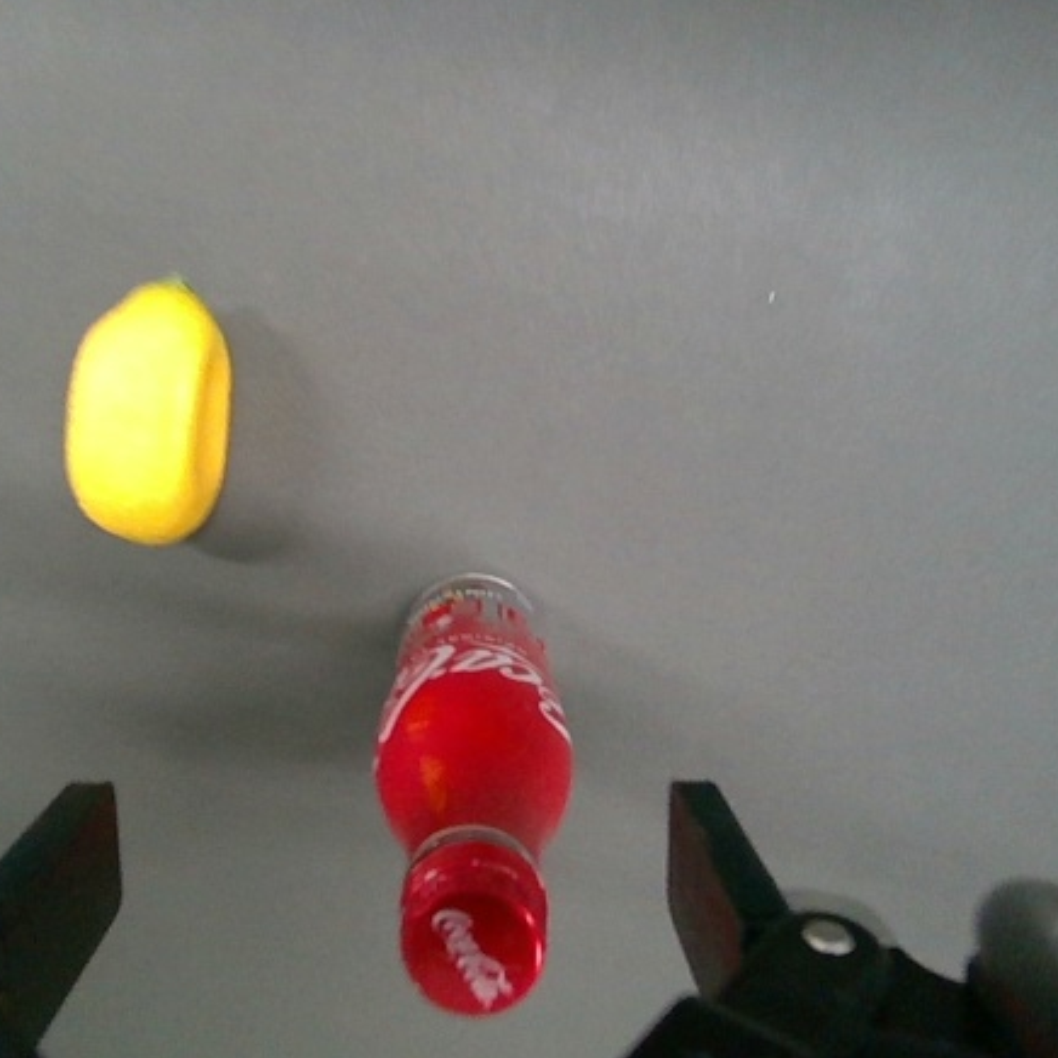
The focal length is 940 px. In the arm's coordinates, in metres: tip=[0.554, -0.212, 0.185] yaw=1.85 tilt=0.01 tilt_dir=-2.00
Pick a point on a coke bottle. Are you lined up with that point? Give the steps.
Coke bottle: pixel (469, 738)
Where the gripper would land: (420, 568)
Offset right in the picture ≈ 0.015 m
Offset up in the picture ≈ -0.010 m
Picture right, in the arm's axes = (cos(yaw), sin(yaw)) = (cos(1.85), sin(1.85)) = (-0.276, 0.961)
Picture up, in the arm's axes = (-sin(yaw), cos(yaw)) = (-0.961, -0.276)
Move = offset right * picture right + offset up * picture up = 0.015 * (-0.276, 0.961) + (-0.010) * (-0.961, -0.276) = (0.005, 0.017) m
Goal = tip + move = (0.554, -0.212) + (0.005, 0.017) = (0.559, -0.195) m
Length of the move = sqrt(0.005^2 + 0.017^2) = 0.018 m
Lined up (within 0.02 m)? 0.018 < 0.02, so yes
